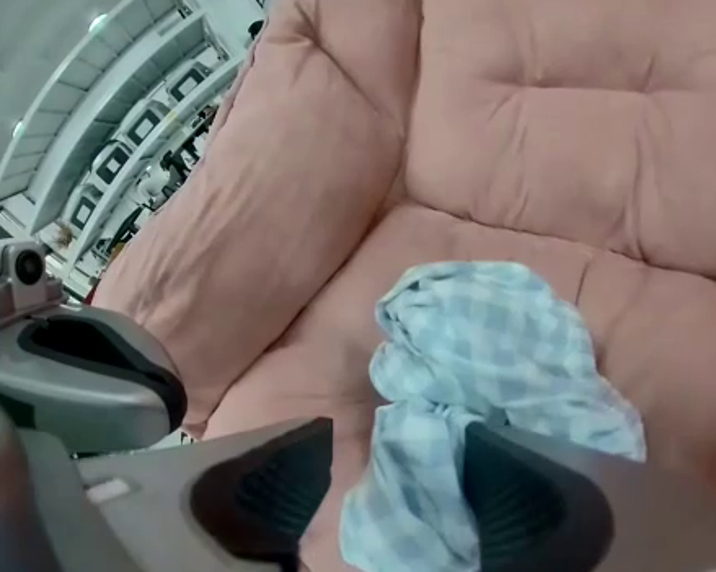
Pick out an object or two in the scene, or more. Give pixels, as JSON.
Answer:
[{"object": "quilted backrest", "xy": [589, 96]}]

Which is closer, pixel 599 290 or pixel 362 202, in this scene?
pixel 599 290

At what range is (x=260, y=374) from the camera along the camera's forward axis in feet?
0.747

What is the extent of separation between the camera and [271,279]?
221 millimetres

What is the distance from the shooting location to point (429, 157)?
9.52 inches

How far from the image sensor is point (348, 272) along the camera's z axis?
254mm

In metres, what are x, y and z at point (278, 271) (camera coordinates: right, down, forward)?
(-0.073, -0.014, 0.222)

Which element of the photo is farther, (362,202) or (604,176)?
(362,202)

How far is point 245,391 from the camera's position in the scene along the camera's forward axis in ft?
0.731

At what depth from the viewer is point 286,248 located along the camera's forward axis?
22.2 centimetres

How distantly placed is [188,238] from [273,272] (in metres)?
0.078

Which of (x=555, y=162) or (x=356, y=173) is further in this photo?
(x=356, y=173)

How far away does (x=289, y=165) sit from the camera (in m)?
0.212

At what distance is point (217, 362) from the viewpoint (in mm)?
216

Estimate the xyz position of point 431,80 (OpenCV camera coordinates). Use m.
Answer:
(0.071, -0.223, 0.215)

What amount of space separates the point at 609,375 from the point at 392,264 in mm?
206

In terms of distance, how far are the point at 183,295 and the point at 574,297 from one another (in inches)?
12.60

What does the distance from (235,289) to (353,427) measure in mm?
151
